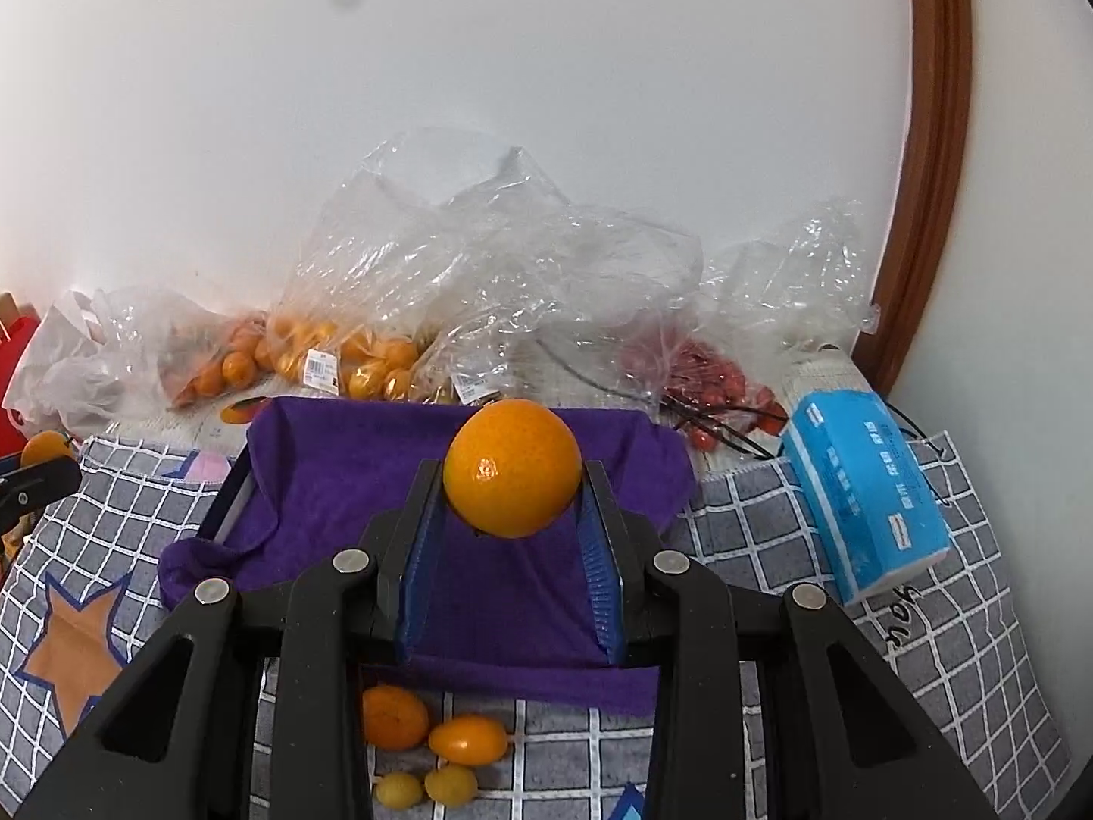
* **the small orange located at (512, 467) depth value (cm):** 10.0
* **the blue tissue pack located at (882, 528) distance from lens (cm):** 21.1
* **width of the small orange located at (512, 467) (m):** 0.033
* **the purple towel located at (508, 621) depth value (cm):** 25.8
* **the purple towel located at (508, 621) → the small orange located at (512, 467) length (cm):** 21.2
